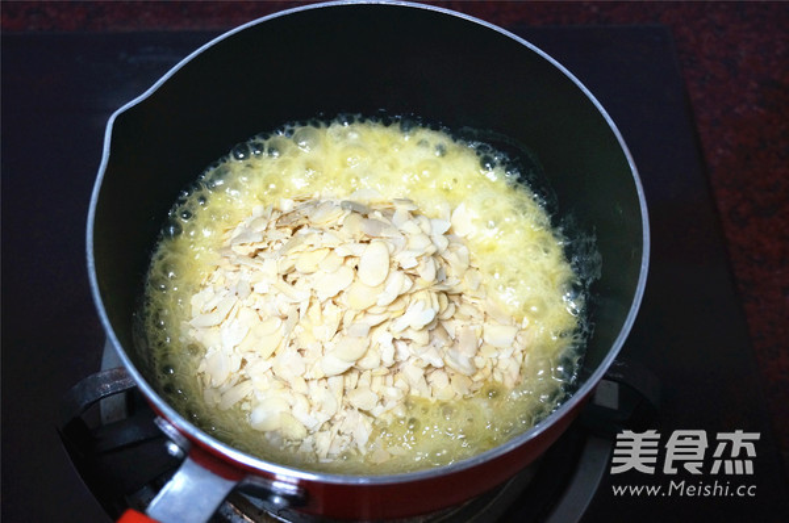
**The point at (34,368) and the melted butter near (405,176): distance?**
About 6.4 inches

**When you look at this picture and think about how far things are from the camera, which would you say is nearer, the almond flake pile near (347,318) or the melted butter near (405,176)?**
The almond flake pile

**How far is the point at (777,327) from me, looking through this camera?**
About 19.7 inches

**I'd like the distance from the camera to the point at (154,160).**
About 16.0 inches

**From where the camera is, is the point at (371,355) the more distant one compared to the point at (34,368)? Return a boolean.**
False

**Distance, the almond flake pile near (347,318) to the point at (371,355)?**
About 0.6 inches

